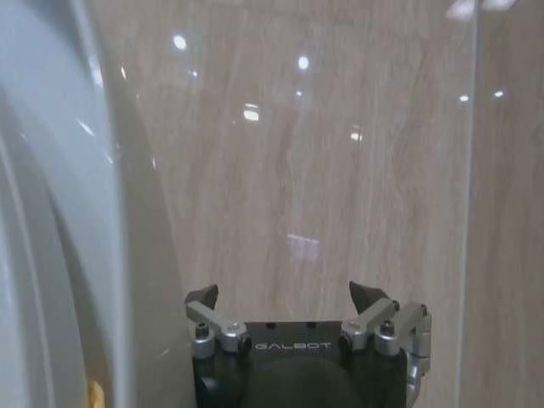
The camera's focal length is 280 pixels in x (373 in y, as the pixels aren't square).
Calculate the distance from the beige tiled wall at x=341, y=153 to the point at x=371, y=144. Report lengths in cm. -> 5.8
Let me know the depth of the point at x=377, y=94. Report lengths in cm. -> 51.1
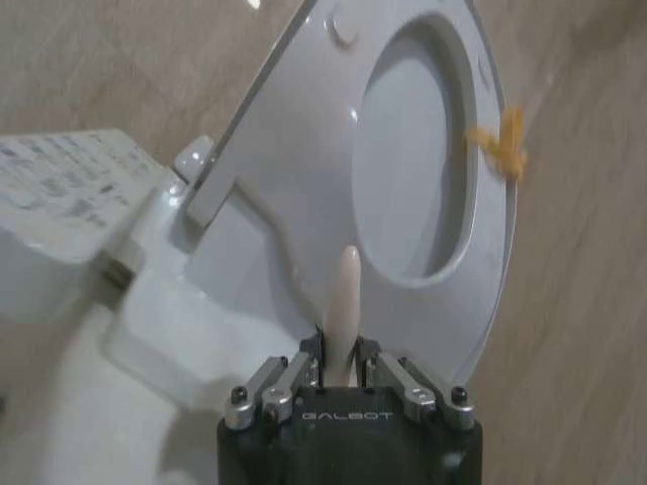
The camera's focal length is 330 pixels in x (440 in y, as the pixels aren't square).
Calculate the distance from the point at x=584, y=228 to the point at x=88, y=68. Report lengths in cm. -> 90.3
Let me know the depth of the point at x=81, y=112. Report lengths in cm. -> 46.6
